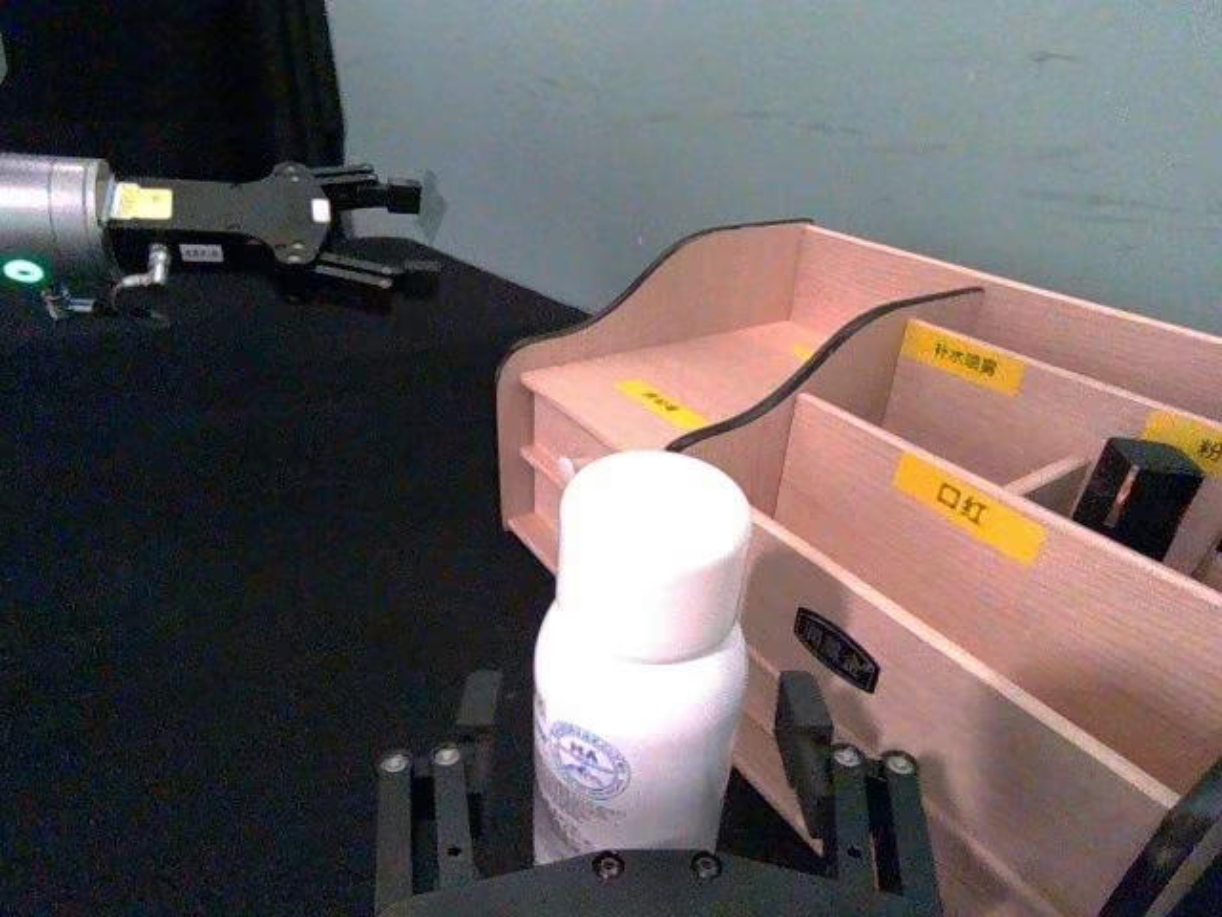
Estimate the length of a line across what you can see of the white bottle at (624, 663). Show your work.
Physical size ≈ 4.1 cm
Edges: (535, 661), (747, 666)
Size in the image = √((747 − 535)² + (666 − 661)²) = 212 px
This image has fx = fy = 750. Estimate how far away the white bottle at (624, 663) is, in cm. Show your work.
Distance = focal length × physical size ÷ size in the image = 750 × 4.1 ÷ 212 = 14.5 cm
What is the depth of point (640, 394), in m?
0.327
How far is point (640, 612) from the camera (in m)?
0.128
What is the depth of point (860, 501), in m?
0.267
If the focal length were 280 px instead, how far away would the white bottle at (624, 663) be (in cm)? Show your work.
Distance = focal length × physical size ÷ size in the image = 280 × 4.1 ÷ 212 = 5.4 cm
